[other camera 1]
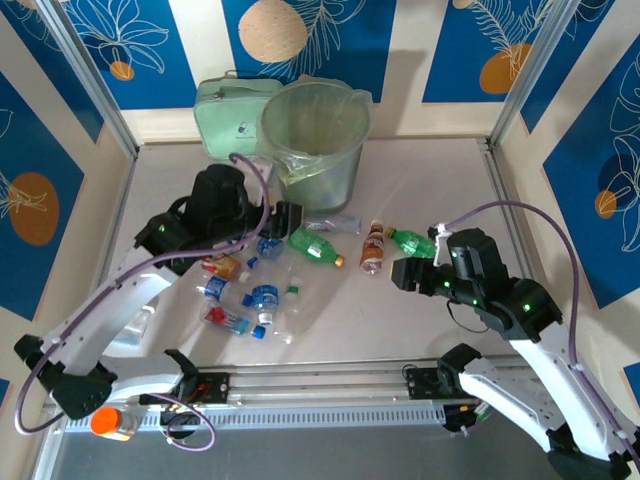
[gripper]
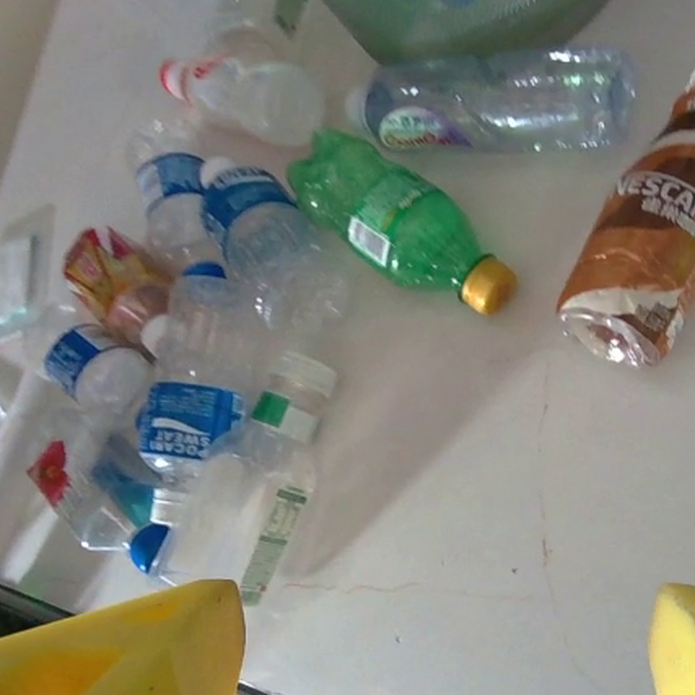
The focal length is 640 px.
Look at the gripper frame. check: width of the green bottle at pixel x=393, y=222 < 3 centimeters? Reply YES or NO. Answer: NO
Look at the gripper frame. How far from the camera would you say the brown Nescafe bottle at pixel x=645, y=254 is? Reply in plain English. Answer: Approximately 28.3 centimeters.
